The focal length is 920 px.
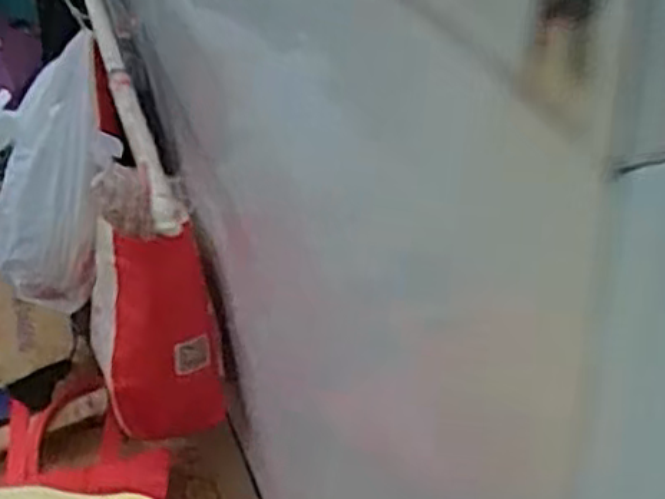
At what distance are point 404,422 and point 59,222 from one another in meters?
0.67

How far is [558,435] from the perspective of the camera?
1508 mm

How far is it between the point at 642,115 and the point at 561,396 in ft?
4.24

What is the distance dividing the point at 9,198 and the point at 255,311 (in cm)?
36.3

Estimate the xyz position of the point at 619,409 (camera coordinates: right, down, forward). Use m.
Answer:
(0.425, 0.236, 1.354)

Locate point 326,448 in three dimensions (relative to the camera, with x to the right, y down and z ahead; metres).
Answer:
(-0.011, 0.336, 1.567)

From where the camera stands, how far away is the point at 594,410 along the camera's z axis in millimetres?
1413

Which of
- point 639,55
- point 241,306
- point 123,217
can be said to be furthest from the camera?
point 241,306

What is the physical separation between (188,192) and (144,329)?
195mm

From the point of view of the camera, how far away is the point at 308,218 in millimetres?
1240

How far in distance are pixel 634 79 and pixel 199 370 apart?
995mm

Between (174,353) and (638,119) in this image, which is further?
(174,353)

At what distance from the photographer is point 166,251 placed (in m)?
1.13

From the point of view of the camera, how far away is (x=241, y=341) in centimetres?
134.0

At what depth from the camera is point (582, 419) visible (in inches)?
57.56

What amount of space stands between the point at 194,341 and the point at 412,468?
577 mm

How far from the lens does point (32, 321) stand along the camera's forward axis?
5.194ft

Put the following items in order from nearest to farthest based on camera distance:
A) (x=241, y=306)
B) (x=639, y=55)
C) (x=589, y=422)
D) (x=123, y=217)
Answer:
(x=639, y=55) → (x=123, y=217) → (x=241, y=306) → (x=589, y=422)

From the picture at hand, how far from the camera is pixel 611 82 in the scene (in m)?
0.25

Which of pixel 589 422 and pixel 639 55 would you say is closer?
pixel 639 55

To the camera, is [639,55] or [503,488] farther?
[503,488]

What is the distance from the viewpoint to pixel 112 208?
3.839 ft

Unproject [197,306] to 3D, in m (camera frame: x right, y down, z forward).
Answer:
(-0.169, 0.071, 1.159)
